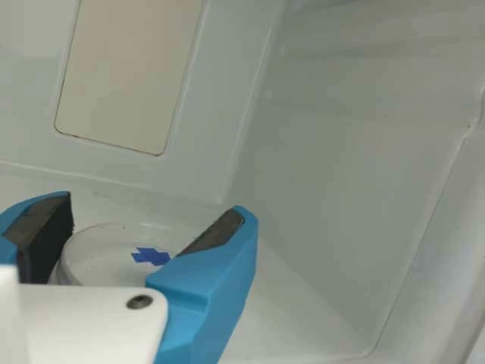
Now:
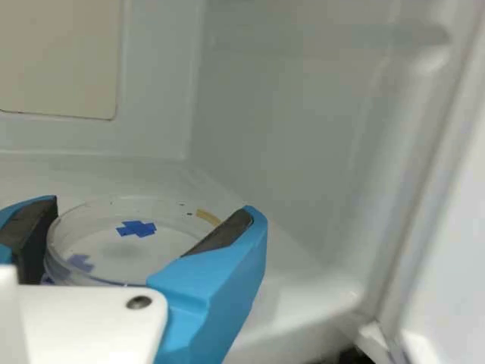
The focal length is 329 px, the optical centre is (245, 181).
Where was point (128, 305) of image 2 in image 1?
on the gripper
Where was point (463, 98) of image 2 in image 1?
out of view
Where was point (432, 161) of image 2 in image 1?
out of view
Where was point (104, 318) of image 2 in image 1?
on the gripper
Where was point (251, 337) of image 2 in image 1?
out of view
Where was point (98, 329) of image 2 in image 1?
on the gripper
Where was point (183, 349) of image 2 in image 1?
on the gripper
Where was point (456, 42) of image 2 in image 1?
out of view
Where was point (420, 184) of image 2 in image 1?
out of view
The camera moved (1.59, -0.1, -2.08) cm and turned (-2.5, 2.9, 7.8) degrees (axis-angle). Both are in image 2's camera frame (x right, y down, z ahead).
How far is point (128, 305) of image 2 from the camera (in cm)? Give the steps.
Match in image 1: it moves with the camera, so can't triangulate
Estimated depth ~ 6.5 cm
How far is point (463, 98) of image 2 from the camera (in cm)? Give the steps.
Match in image 1: out of view, so can't triangulate
Estimated depth ~ 15.3 cm
